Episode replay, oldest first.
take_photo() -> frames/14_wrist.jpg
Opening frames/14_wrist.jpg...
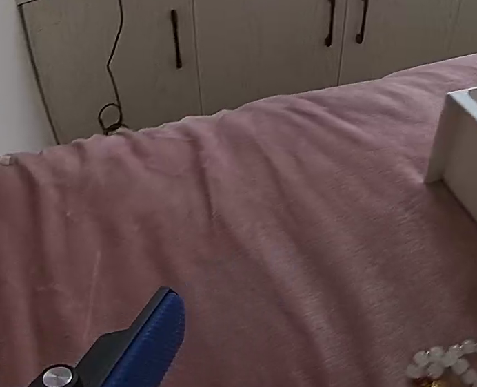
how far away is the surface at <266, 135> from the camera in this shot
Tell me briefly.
Roughly 42.4 cm from the viewpoint.
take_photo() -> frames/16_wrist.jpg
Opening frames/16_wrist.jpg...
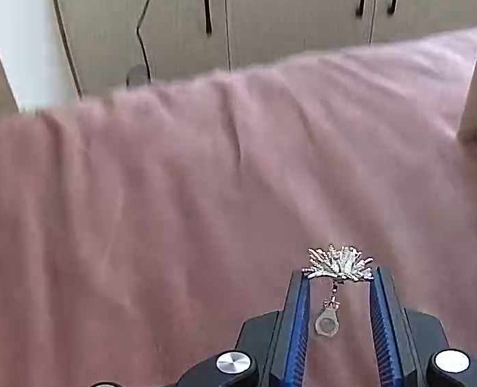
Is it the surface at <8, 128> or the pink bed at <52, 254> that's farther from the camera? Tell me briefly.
The surface at <8, 128>, I'd say.
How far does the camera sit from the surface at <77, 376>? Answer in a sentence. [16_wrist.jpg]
It's about 24.5 cm away.
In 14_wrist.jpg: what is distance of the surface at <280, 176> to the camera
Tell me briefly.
Approximately 37.8 cm.
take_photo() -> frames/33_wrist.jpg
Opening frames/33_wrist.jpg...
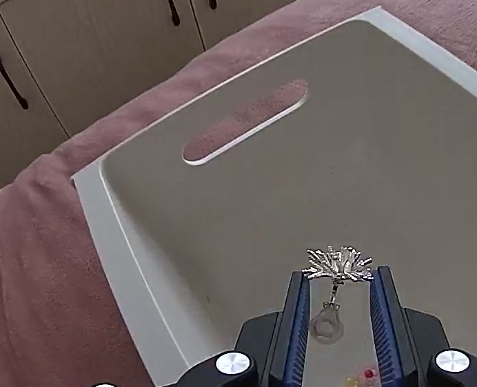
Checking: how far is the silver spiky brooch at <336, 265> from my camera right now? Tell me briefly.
Maybe 11.7 cm.
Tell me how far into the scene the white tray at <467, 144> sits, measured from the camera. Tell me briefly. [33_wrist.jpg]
17.7 cm from the camera.
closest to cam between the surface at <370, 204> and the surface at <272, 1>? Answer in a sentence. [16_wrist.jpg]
The nearer one is the surface at <370, 204>.
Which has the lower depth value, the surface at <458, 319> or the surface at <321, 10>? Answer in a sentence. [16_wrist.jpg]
That would be the surface at <458, 319>.
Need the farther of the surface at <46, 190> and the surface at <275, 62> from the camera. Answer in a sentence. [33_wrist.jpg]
My answer is the surface at <46, 190>.
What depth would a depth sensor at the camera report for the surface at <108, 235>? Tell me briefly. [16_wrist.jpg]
Close to 31.9 cm.
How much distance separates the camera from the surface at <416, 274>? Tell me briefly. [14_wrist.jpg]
Depth: 29.5 cm.
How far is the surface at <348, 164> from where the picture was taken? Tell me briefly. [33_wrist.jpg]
Depth: 26.4 cm.
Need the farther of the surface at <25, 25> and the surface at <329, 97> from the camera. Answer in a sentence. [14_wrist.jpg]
I think the surface at <25, 25>.
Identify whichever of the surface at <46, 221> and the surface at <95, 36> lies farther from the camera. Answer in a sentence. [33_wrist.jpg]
That's the surface at <95, 36>.
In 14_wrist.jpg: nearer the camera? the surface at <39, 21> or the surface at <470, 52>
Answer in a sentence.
It's the surface at <39, 21>.
